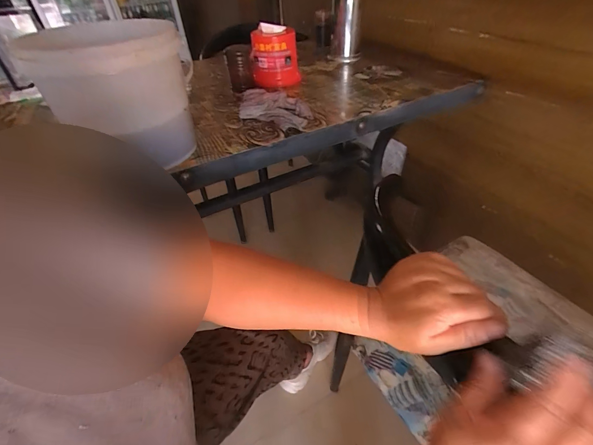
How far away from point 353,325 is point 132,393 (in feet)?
0.607

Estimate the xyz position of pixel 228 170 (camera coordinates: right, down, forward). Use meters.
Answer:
(-0.128, -0.098, 0.578)

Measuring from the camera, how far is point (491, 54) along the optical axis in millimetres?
958

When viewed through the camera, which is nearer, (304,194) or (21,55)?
(21,55)

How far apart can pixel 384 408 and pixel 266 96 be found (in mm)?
896

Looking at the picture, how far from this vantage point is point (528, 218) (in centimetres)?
92.6

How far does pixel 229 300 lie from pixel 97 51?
375 mm

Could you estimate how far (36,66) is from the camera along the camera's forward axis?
15.89 inches

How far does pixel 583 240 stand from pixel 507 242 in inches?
7.90

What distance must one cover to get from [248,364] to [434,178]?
1.013 meters

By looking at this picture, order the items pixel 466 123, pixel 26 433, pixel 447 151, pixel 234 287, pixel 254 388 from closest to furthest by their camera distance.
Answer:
pixel 26 433 → pixel 234 287 → pixel 254 388 → pixel 466 123 → pixel 447 151

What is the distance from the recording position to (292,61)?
85.1 cm

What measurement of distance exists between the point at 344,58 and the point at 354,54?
2.20 inches

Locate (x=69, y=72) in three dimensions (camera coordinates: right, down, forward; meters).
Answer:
(-0.303, -0.200, 0.412)

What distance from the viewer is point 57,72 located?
0.412m

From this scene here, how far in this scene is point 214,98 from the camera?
0.811 meters

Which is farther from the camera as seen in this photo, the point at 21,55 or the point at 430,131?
the point at 430,131

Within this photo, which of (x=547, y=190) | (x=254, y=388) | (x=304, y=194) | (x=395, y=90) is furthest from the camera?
(x=304, y=194)

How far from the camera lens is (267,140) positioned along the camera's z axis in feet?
2.008

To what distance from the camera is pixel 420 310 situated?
0.819ft

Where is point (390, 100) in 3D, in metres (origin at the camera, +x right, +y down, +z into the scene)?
(0.230, -0.297, 0.746)

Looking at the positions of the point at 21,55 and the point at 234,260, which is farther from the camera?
the point at 21,55

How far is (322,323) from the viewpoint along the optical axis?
0.969 ft
